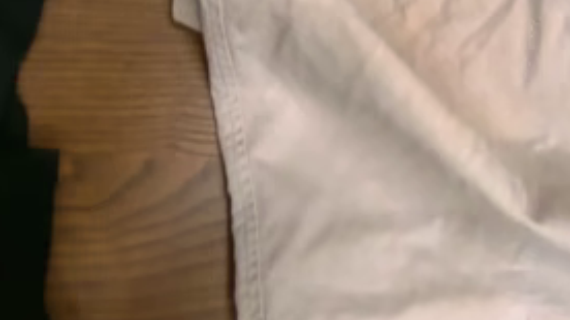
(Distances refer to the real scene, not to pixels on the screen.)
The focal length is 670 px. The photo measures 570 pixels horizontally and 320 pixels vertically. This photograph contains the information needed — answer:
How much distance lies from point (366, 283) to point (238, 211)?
0.07 m

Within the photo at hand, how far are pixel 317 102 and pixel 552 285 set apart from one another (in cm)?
15.6

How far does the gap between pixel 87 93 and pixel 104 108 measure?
11 mm

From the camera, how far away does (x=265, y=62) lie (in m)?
0.34

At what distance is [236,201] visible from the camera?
336mm

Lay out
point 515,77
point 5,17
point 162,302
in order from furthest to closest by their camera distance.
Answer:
point 515,77, point 162,302, point 5,17

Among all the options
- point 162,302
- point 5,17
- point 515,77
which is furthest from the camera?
point 515,77

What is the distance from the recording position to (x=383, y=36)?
0.35 m

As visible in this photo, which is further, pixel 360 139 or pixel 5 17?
pixel 360 139

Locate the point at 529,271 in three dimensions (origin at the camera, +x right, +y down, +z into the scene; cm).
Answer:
(12.6, 5.8, 35.3)

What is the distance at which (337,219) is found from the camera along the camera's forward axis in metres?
0.34

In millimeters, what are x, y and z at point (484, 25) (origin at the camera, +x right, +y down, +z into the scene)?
(102, -68, 354)

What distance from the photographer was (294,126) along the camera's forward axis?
342 mm

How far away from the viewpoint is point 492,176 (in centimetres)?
35.2

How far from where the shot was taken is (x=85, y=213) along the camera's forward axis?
1.079 feet

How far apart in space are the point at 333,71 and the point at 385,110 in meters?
0.03

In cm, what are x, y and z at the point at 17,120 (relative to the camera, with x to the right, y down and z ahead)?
(-13.0, -1.9, 31.9)

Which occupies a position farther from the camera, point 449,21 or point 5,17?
point 449,21

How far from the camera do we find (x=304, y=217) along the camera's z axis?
34.1cm

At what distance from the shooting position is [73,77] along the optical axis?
13.01 inches

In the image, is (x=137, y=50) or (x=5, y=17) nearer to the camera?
(x=5, y=17)

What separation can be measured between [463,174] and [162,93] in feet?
0.52

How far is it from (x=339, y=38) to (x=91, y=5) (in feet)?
0.41
